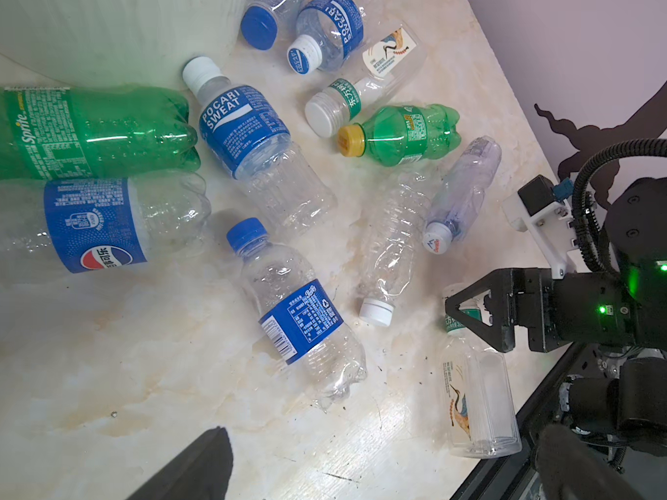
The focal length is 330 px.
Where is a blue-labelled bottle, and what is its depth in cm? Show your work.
Position in the image: (244, 132)
Opposite edges: (223, 164), (281, 120)
Span in the image = √((281 - 223)² + (164 - 120)²) = 73 px
Physical span ≈ 5.9 cm
Distance from the camera = focal length · physical span / span in the image = 330 · 5.9 / 73 = 26.7 cm
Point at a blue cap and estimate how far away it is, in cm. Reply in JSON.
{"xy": [260, 27], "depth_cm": 32.6}
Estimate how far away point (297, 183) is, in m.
0.300
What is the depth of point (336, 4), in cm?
34.3
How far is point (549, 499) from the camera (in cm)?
9.3
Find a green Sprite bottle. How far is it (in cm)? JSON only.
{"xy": [404, 134], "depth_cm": 35.4}
